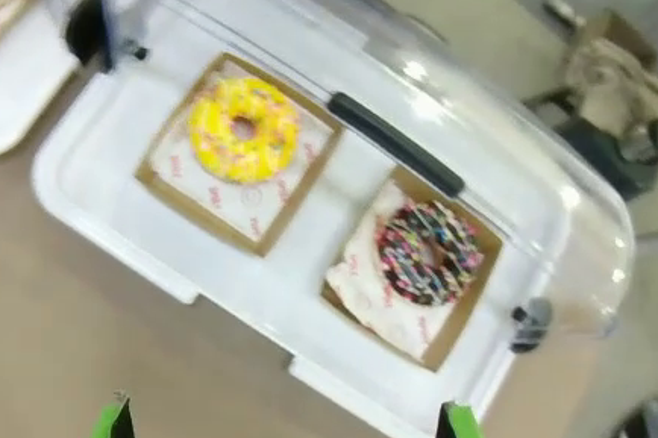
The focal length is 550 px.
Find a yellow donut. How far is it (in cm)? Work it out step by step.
Location: (244, 125)
Endpoints: (190, 130), (297, 130)
Apparent size = 297 - 190 = 107 px
Actual size ~ 9.2 cm
Distance = focal length * actual size / apparent size = 550 * 9.2 / 107 = 47.3 cm
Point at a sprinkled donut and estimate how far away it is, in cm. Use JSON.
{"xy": [429, 253], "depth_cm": 47.6}
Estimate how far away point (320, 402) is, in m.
0.486
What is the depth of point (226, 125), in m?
0.456
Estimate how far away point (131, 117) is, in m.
0.469
